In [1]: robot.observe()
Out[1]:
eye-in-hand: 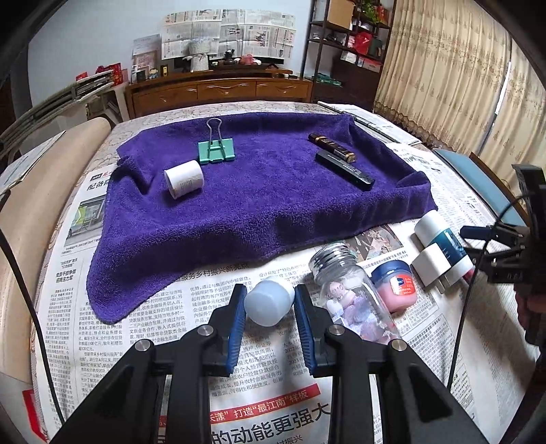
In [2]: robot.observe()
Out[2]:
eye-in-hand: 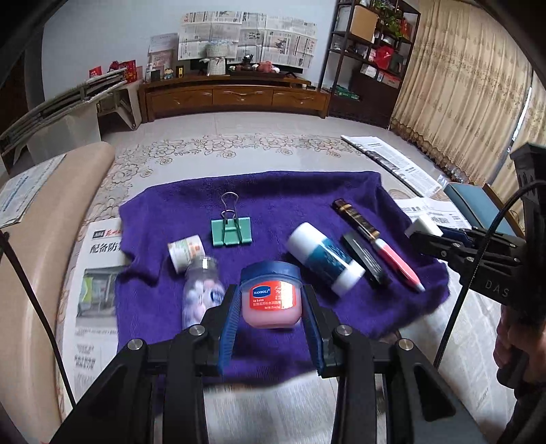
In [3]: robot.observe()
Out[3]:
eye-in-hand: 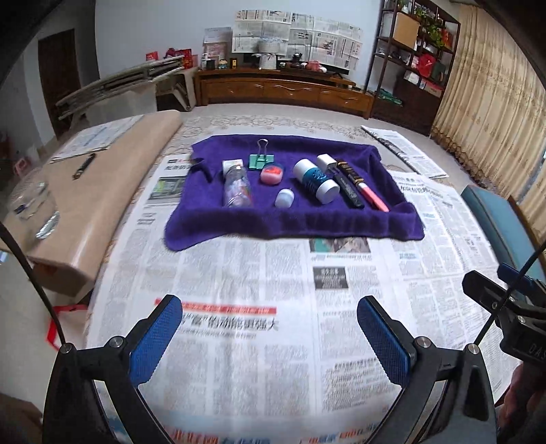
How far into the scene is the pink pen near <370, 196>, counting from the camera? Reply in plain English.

Depth: 0.313 meters.

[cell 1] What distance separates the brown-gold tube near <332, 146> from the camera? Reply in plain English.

Roughly 0.267 meters.

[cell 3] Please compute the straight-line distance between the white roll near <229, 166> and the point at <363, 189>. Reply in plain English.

They're about 0.223 meters apart.

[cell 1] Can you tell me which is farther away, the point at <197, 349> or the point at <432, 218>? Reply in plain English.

The point at <432, 218> is more distant.

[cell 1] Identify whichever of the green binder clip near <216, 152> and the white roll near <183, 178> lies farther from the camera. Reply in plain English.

The green binder clip is farther.

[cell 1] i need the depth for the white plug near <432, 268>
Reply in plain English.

Close to 0.138 meters.

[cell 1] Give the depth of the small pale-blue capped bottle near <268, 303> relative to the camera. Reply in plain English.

About 0.100 meters.

